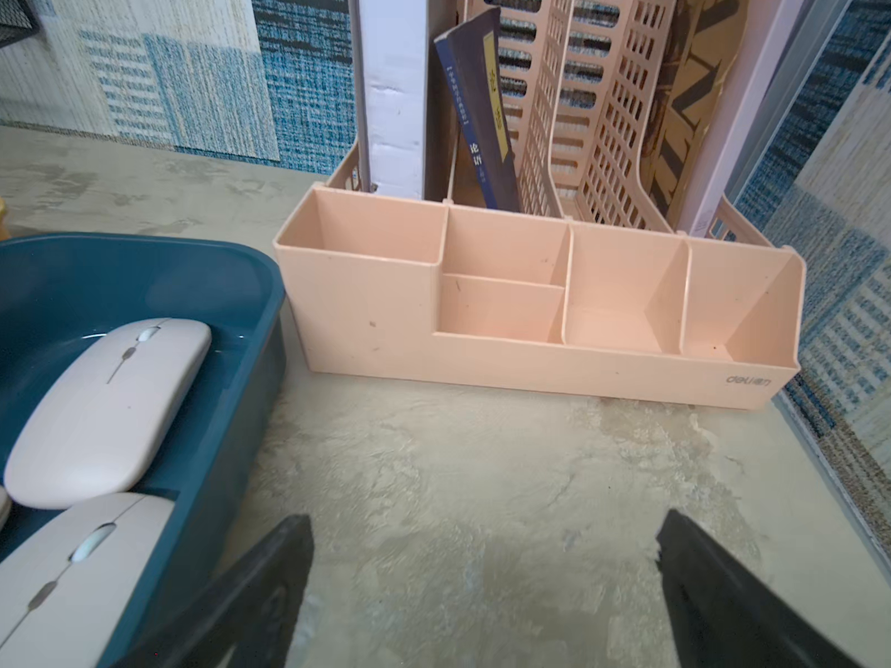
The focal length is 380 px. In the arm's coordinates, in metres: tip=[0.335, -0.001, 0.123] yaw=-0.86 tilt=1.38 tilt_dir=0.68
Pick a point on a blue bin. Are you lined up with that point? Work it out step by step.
Blue bin: at (49, 290)
Spot straight below the gripper: (451, 666)
Offset right in the picture ~ -0.263 m
Offset up in the picture ~ 0.148 m
Picture right, in the arm's axes = (cos(yaw), sin(yaw)) = (cos(-0.86), sin(-0.86)) = (0.652, -0.758)
Picture up, in the arm's axes = (-sin(yaw), cos(yaw)) = (0.758, 0.652)
Move = offset right * picture right + offset up * picture up = -0.263 * (0.652, -0.758) + 0.148 * (0.758, 0.652) = (-0.059, 0.296) m
Goal = tip + move = (0.335, -0.001) + (-0.059, 0.296) = (0.276, 0.295) m
Length of the move = sqrt((-0.059)**2 + 0.296**2) = 0.302 m
Lined up (within 0.02 m)? 0.302 >= 0.02, so no
